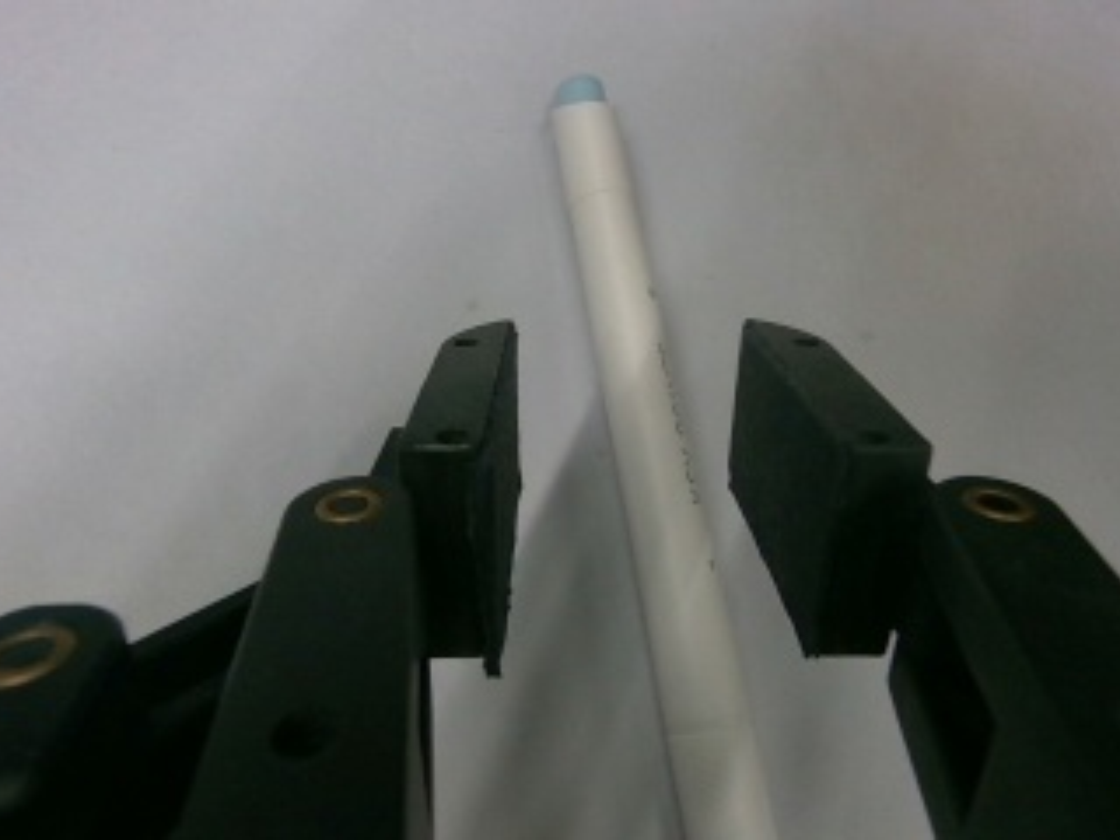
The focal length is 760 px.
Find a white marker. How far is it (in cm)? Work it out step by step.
Position in the image: (691, 638)
Edge pixels: (620, 469), (688, 454)
Apparent span = √((688 − 620)² + (469 − 454)²) = 70 px
Real span ≈ 1.1 cm
Distance = focal length × real span / apparent span = 760 × 1.1 / 70 = 11.9 cm
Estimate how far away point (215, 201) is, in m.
0.139
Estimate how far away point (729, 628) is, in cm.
11.6
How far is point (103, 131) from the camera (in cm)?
14.0
